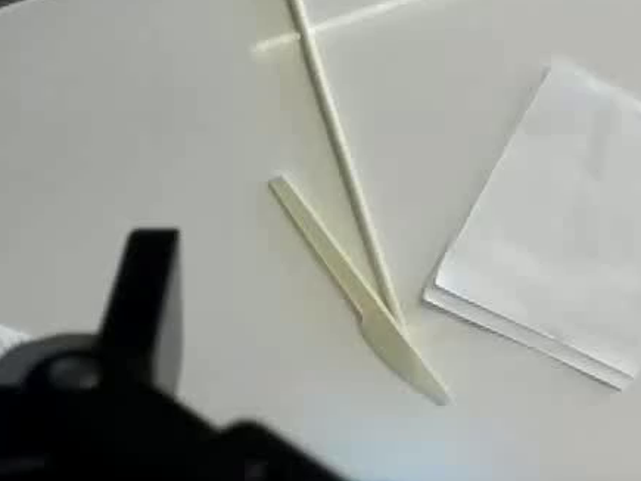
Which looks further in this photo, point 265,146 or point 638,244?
point 638,244

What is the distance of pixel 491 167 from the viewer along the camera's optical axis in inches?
20.82

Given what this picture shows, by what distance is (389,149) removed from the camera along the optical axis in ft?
1.704

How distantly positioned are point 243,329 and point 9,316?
114 mm

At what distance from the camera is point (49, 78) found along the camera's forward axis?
489 millimetres

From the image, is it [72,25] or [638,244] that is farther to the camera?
[638,244]

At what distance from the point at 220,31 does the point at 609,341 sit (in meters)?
0.253

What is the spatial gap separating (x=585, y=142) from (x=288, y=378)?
18.7cm

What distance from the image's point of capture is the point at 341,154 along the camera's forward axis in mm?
516

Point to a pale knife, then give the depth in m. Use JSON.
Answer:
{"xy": [357, 289], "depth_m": 0.535}

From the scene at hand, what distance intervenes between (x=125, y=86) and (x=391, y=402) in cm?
20.8

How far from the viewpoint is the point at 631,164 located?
537 mm

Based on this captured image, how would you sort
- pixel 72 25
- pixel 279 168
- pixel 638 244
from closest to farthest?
1. pixel 72 25
2. pixel 279 168
3. pixel 638 244

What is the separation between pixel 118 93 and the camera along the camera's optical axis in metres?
0.495

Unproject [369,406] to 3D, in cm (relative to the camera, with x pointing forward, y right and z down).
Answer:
(55.8, 2.4, 8.4)

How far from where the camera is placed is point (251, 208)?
20.45 inches

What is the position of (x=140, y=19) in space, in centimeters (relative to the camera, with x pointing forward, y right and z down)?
(48.6, -8.3, -10.1)

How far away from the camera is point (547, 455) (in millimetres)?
580

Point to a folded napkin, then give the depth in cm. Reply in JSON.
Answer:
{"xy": [587, 220], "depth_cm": 54.3}
